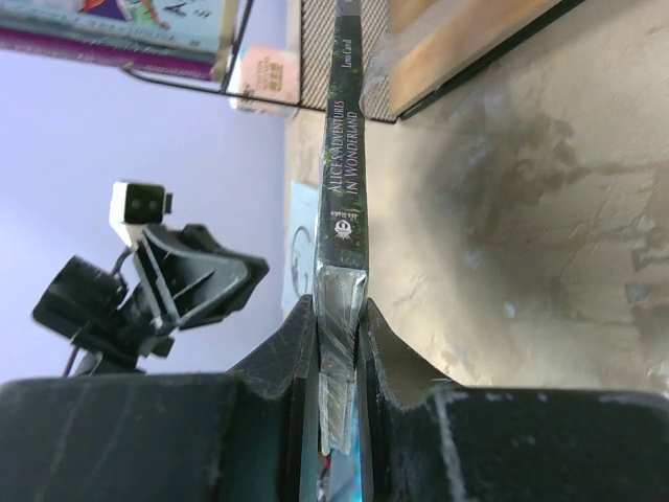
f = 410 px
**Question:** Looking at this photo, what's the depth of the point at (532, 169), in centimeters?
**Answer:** 23.4

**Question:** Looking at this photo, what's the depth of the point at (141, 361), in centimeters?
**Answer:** 73.2

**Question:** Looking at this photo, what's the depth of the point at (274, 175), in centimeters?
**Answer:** 80.7

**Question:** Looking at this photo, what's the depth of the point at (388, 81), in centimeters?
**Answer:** 36.8

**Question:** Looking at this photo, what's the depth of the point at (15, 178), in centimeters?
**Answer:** 66.3

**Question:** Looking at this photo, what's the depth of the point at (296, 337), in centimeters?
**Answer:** 10.3

